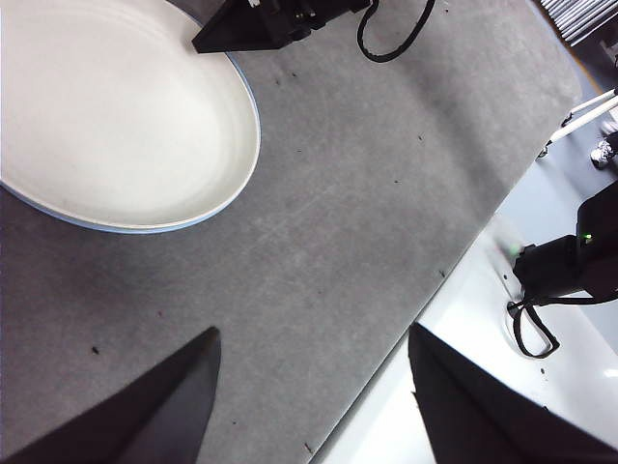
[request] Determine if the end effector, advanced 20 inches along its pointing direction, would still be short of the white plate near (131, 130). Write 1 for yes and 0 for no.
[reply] 0
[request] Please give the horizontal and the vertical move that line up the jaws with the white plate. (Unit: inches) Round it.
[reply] Left 5 inches, up 1 inch
